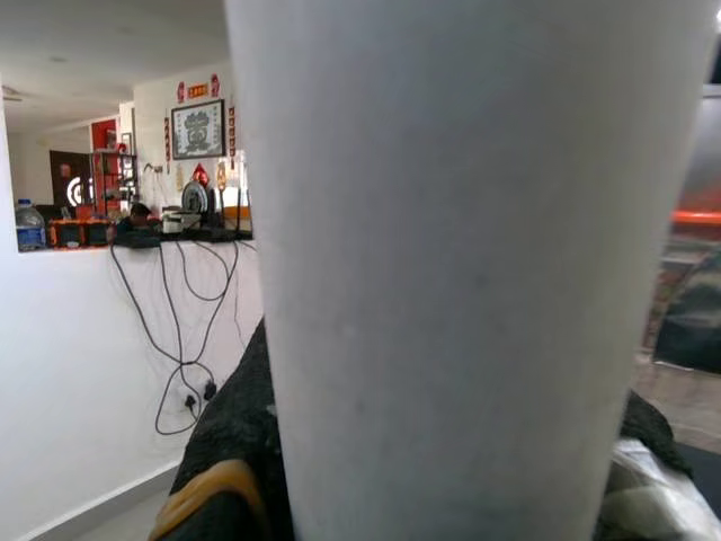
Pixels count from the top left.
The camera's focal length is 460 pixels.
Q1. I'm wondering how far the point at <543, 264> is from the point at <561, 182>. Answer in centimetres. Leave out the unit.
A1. 0.8

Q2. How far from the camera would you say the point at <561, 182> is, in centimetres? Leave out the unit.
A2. 4.3

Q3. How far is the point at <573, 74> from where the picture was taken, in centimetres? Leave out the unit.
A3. 4.1

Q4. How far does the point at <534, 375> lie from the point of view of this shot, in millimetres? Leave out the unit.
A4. 47

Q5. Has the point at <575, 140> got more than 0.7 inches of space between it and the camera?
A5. Yes

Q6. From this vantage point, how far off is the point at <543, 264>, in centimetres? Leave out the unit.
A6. 4.5

